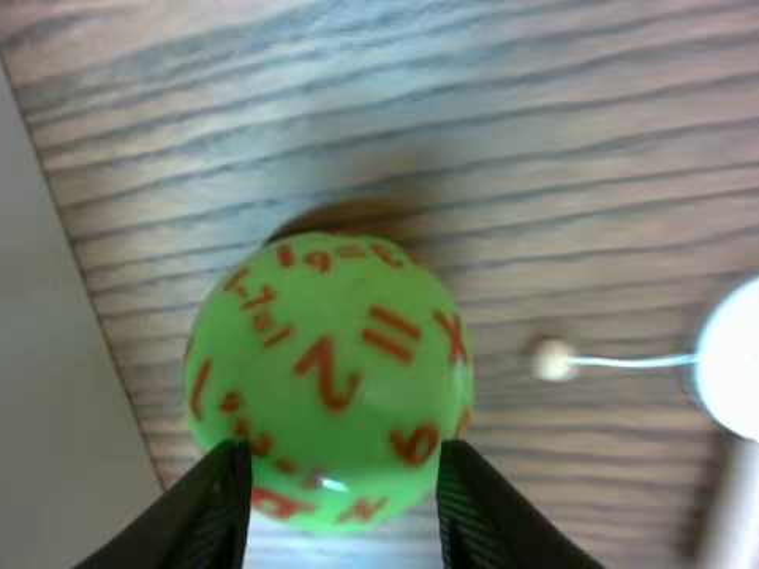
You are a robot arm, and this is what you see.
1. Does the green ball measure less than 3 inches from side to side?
yep
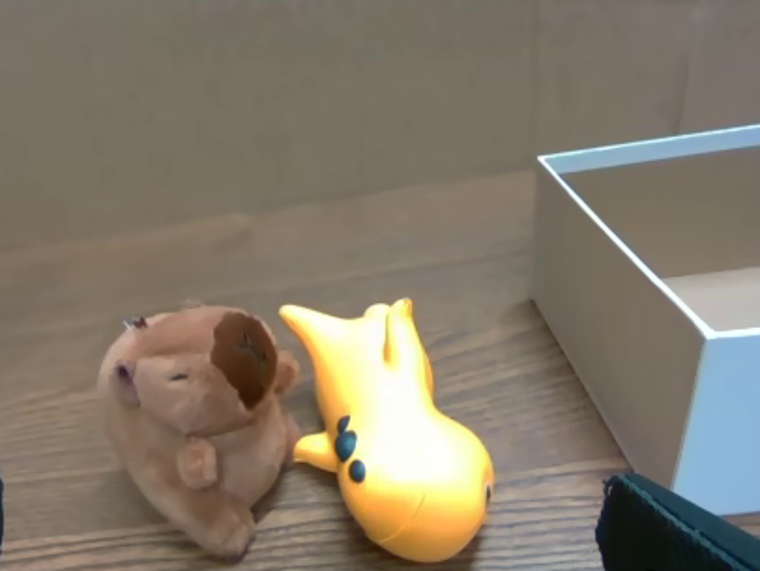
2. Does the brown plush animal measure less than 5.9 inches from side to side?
yep
